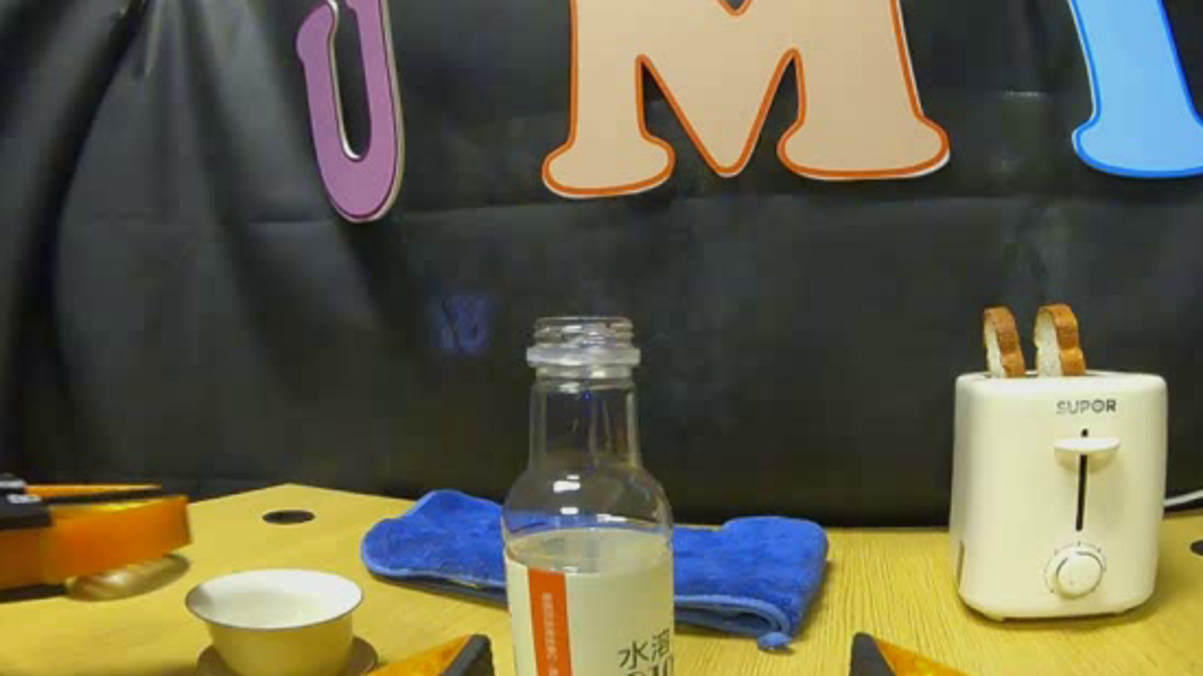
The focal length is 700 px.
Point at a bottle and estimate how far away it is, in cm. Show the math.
Location: (585, 508)
Opposite edges: (506, 551), (670, 549)
Size in the image = √((670 - 506)² + (551 - 549)²) = 164 px
Actual size ≈ 5.8 cm
Depth = focal length × actual size / size in the image = 700 × 5.8 / 164 = 24.8 cm
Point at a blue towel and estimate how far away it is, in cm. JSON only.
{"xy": [749, 563], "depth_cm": 45.4}
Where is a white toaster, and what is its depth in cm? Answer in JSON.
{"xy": [1061, 432], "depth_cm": 35.9}
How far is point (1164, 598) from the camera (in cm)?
37.3
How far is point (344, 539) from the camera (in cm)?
57.0
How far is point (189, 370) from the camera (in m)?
0.781
